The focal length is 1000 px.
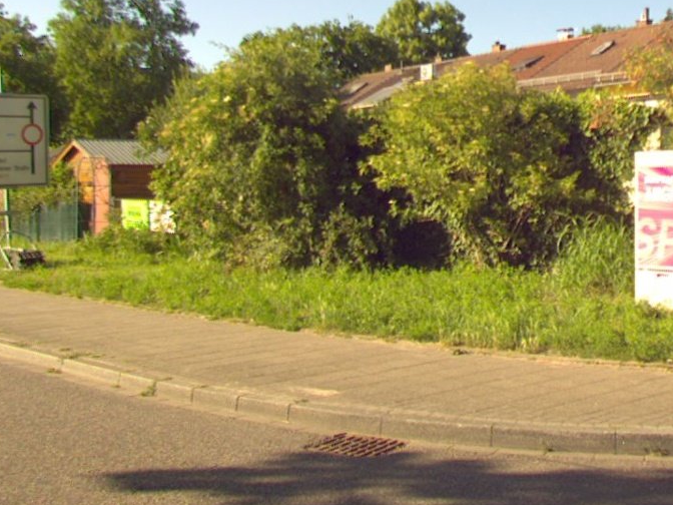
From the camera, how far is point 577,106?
1280cm

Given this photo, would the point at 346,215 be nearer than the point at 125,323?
No

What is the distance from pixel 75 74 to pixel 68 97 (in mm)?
2284

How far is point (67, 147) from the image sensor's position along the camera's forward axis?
25.2 metres

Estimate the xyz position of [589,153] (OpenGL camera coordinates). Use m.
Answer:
(3.30, 1.24, -12.71)

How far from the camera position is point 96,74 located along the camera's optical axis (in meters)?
56.5

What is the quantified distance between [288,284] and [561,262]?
12.0 ft

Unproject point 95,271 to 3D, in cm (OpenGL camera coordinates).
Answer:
(-396, -27, -1775)

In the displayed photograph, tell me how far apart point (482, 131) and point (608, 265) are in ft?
10.1

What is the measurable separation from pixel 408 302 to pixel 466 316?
0.98 metres

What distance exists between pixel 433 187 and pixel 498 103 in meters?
1.50

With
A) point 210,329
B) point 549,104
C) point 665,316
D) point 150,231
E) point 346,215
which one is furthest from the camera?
point 150,231

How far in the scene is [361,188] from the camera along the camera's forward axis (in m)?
16.1

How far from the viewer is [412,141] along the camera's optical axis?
45.5 feet

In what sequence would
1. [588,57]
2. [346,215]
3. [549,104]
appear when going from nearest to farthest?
[549,104]
[346,215]
[588,57]

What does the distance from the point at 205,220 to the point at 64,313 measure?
4.40 m

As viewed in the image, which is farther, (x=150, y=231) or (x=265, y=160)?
(x=150, y=231)

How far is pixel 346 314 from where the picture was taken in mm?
10356

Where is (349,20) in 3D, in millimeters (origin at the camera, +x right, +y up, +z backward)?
(862, 14475, -63959)

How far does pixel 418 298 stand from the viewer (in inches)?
439

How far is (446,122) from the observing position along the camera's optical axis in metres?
12.8

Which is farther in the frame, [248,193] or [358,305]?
[248,193]

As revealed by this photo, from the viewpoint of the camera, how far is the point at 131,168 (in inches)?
947
